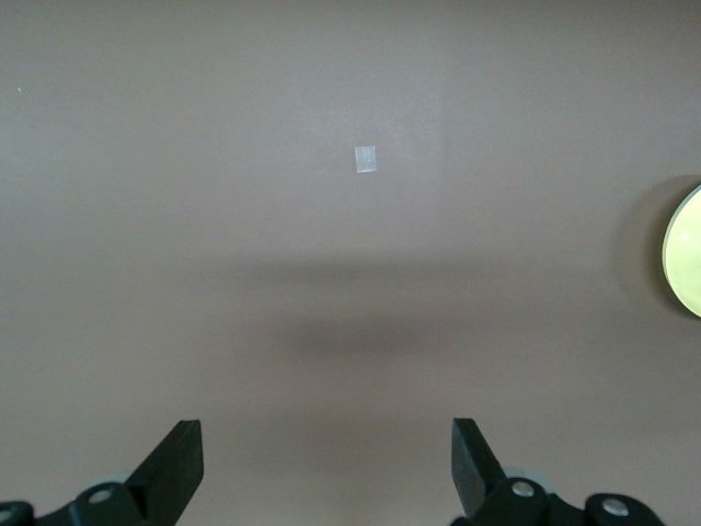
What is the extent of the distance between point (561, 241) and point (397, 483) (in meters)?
0.397

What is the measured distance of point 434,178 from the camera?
0.513 m

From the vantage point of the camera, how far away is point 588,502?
0.098 meters

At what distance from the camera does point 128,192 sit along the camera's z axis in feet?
1.730

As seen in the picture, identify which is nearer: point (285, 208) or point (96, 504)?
point (96, 504)

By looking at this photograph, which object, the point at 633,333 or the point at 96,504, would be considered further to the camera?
the point at 633,333

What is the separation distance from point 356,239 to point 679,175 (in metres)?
0.396

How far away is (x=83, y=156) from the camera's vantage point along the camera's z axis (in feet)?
1.704

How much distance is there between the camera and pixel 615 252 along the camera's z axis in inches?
20.78

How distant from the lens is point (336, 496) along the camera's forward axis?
0.604 m

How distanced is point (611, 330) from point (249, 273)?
1.562 ft

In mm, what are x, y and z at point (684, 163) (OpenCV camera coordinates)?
(394, -124, 502)

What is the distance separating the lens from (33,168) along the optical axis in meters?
0.524

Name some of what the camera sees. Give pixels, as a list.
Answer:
- yellow plate (687, 250)

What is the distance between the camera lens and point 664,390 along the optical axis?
561mm

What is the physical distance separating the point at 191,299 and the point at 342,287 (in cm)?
19.9

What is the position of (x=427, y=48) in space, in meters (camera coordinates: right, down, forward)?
(0.084, -0.251, 0.483)

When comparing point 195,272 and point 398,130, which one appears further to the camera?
point 195,272
